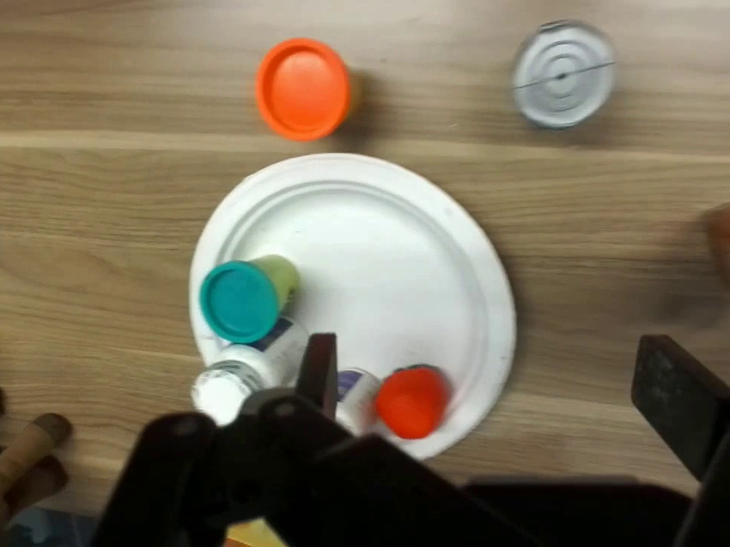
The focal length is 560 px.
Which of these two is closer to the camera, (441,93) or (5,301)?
(441,93)

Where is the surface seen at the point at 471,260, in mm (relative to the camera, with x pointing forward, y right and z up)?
(326, 63, 8)

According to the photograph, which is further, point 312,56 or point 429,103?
point 429,103

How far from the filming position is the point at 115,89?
38.1 cm

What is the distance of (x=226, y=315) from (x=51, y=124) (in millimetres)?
197

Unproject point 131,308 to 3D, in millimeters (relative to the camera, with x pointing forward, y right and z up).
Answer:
(428, -177, -27)

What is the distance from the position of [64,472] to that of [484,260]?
1.359 ft

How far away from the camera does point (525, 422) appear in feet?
1.210

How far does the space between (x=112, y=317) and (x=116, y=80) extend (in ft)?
0.572

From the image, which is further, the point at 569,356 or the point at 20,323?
the point at 20,323

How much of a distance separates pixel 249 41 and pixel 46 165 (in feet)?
0.605

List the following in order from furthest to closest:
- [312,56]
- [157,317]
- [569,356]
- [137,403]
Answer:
1. [137,403]
2. [157,317]
3. [569,356]
4. [312,56]

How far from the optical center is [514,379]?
362 millimetres

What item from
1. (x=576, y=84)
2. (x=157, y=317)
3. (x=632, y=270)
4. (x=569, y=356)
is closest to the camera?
(x=576, y=84)

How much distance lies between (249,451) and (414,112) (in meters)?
0.262

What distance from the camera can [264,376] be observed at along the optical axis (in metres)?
0.323

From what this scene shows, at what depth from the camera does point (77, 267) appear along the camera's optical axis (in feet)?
1.411

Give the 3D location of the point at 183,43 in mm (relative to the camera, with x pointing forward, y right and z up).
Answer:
(359, -115, 146)

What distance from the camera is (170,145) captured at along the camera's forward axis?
0.381m

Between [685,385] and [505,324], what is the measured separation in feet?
0.662

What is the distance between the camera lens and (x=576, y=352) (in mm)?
346

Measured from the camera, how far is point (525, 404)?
365mm

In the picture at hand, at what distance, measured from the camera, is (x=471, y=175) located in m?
0.333
